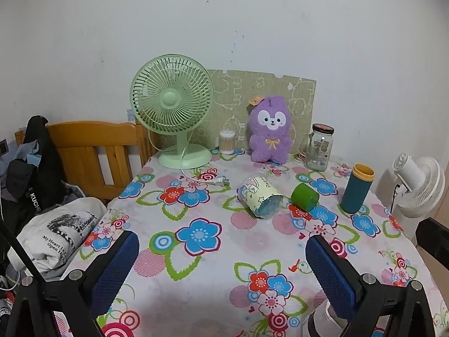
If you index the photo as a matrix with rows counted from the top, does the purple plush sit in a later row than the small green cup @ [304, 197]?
no
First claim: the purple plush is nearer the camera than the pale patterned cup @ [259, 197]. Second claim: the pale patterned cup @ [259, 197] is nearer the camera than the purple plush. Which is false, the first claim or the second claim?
the first claim
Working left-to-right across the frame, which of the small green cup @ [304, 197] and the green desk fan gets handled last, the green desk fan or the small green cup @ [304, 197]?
the small green cup
